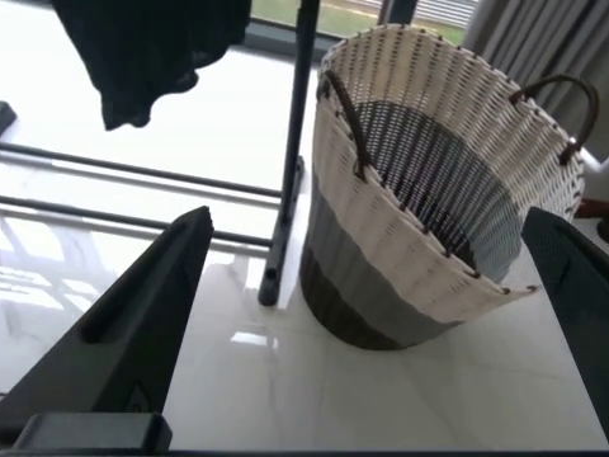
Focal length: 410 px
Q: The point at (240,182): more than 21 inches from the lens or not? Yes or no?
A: yes
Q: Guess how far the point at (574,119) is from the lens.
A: 1.078 metres
